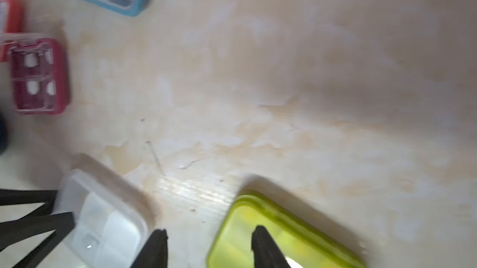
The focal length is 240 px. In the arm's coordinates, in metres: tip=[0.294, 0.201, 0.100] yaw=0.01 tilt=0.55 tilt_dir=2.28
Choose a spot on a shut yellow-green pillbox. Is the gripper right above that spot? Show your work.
Shut yellow-green pillbox: at (312, 256)
Where the gripper would land: (257, 174)
Offset right in the image ≈ 0.040 m
Offset up in the image ≈ -0.041 m
Image right, in the arm's axes = (cos(yaw), sin(yaw)) = (cos(0.01), sin(0.01)) = (1.000, 0.010)
Image up, in the arm's axes = (-sin(yaw), cos(yaw)) = (-0.010, 1.000)
Move = offset right × image right + offset up × image up = 0.040 × (1.000, 0.010) + (-0.041) × (-0.010, 1.000) = (0.040, -0.041) m
New position = tip + move = (0.294, 0.201) + (0.040, -0.041) = (0.334, 0.160) m
Length of the move = √(0.040² + (-0.041)²) = 0.057 m
Lined up (within 0.02 m)? 0.057 ≥ 0.02, so no
